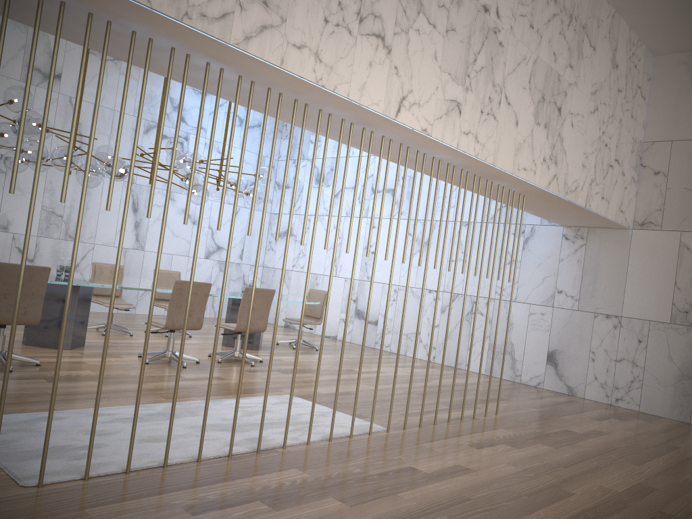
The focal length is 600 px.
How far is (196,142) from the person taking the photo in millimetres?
3585

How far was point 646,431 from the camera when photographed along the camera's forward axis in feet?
22.4

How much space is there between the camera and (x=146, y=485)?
3.30 metres

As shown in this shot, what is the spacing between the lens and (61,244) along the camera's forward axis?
34.7 ft

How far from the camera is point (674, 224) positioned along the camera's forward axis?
26.7 ft

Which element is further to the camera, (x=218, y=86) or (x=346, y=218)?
(x=346, y=218)

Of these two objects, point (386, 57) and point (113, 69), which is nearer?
point (386, 57)

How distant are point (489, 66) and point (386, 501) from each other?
381 centimetres

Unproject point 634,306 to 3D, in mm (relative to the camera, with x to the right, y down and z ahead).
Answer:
(4027, 655, 8354)

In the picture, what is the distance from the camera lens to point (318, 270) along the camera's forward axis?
12.7m

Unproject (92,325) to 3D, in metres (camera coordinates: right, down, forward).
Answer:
(-3.69, 0.96, 8.70)

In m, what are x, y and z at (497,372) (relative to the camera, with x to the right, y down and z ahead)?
(2.44, 1.81, 9.64)

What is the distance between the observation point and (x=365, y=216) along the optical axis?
470 inches

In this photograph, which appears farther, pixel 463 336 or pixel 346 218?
pixel 346 218

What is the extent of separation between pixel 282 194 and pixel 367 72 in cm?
106

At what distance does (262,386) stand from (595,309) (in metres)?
5.12

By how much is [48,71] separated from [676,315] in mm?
10479

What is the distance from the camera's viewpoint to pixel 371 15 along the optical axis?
4.21 metres

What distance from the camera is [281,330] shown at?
1244 centimetres

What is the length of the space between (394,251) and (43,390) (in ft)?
10.4

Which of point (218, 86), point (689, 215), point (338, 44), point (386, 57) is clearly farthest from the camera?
point (689, 215)

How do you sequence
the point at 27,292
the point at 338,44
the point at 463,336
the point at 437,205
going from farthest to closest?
the point at 437,205 → the point at 463,336 → the point at 27,292 → the point at 338,44

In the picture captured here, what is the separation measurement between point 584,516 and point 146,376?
14.1ft
